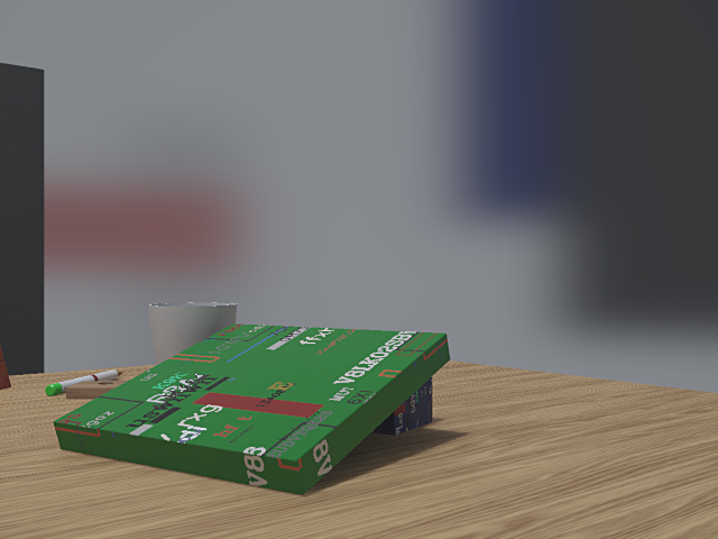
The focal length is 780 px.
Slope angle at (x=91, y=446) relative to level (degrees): 73
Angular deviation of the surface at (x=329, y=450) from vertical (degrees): 0
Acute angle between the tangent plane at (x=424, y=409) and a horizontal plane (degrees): 90
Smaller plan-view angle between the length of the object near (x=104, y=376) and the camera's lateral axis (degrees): 78
